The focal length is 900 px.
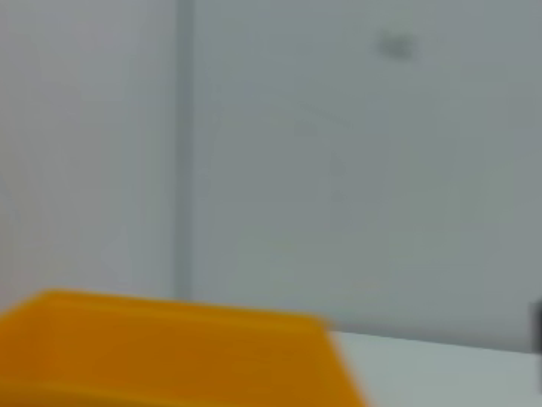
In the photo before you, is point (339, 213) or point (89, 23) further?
point (339, 213)

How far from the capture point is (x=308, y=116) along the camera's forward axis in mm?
861

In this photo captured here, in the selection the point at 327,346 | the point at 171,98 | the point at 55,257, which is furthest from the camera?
the point at 171,98

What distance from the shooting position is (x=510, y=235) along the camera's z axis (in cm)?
82.2

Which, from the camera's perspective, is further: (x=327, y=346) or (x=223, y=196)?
(x=223, y=196)

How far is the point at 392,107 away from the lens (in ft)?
2.737

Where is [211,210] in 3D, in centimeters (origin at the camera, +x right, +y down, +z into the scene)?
(-5.6, 0.6, 85.1)

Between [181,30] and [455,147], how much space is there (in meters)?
0.263

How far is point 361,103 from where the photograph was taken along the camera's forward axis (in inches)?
33.19

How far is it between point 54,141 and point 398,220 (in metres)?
0.370

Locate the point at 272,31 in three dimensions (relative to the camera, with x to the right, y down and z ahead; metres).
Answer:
(0.001, -0.162, 0.858)

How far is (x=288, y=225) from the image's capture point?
2.906ft

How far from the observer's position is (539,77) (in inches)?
31.14

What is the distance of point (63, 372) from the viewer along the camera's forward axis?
56.7 cm

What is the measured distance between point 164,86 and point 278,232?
0.217m

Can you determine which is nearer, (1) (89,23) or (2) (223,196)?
(1) (89,23)

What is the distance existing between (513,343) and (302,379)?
36.4 cm

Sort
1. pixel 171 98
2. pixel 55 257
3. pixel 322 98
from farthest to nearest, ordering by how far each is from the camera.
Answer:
1. pixel 322 98
2. pixel 171 98
3. pixel 55 257

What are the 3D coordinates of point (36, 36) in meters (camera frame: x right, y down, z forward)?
(-0.150, -0.107, 0.571)

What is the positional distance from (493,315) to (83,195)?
403 mm

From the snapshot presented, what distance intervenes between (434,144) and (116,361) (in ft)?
1.266

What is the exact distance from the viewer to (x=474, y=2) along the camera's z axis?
79.7 cm

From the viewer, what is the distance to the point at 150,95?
720 mm
